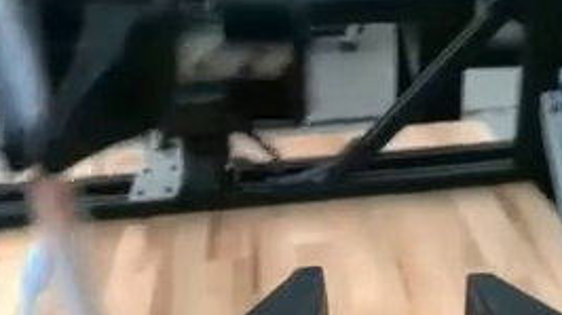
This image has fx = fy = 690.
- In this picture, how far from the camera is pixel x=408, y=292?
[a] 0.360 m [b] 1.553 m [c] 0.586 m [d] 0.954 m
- c
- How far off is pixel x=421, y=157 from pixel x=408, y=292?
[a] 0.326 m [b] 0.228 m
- b
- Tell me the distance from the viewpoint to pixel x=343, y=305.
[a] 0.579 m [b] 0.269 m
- a
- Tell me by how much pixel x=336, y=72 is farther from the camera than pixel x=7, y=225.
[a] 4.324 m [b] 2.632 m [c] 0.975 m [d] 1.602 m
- b
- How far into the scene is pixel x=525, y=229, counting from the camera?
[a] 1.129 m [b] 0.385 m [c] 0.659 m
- c
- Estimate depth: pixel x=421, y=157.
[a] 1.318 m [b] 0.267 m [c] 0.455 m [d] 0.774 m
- d
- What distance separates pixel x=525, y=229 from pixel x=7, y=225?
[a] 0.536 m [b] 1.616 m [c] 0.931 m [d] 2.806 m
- a
